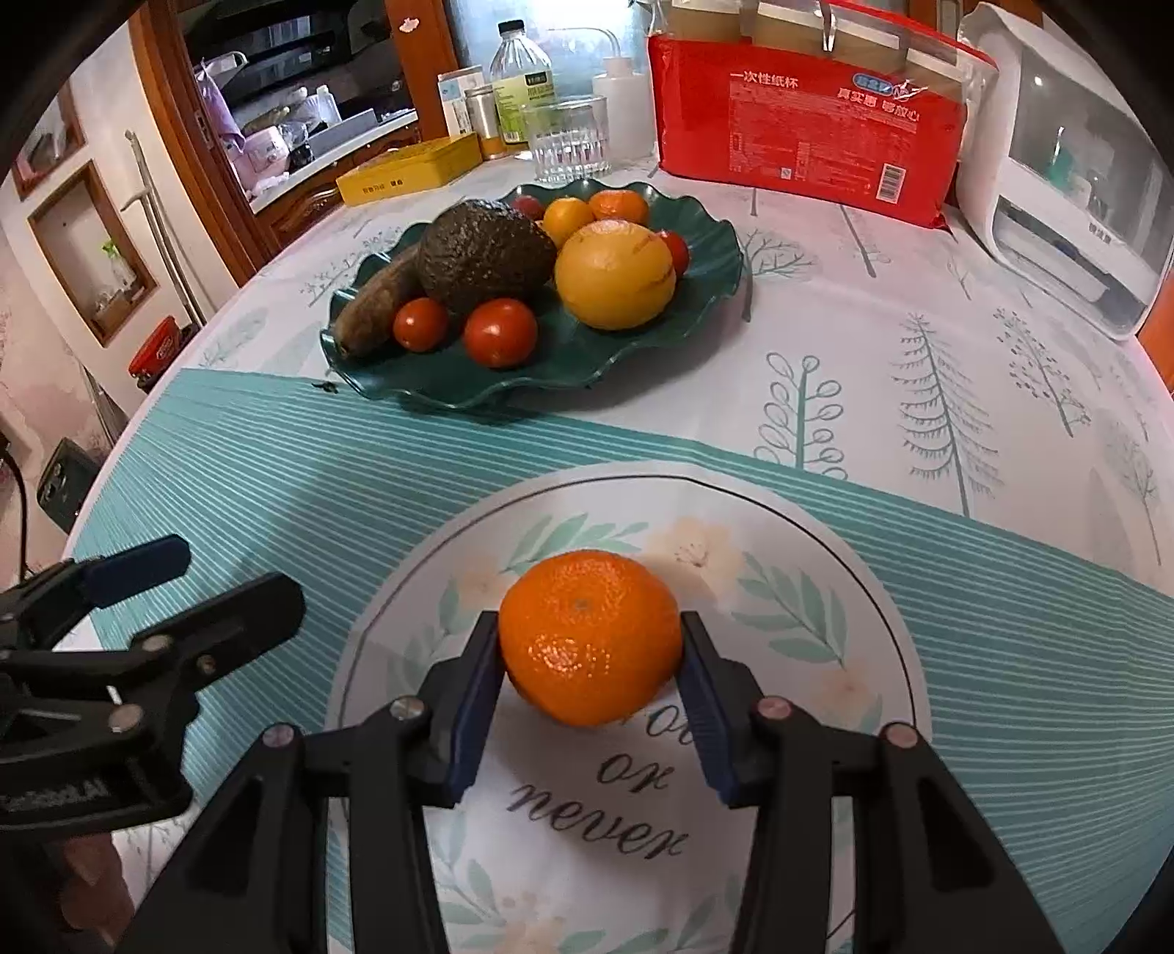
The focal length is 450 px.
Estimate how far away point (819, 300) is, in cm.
21.4
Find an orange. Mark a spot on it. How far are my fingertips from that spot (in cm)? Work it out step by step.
Where the fingertips would meet: at (592, 628), depth ≈ 12.9 cm
Orange: at (588, 627), depth ≈ 9.7 cm
Ahead = object depth - fingertip depth = 9.7 - 12.9 = -3.2 cm
Right of the fingertips ≈ -0.1 cm
Down from the fingertips ≈ -0.9 cm
Distance = √(ahead² + right² + down²) = √((-3.2)² + (-0.1)² + (-0.9)²) = 3.3 cm
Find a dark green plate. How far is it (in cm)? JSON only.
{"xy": [572, 356], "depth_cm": 19.4}
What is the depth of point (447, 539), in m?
0.16
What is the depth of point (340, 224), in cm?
40.7
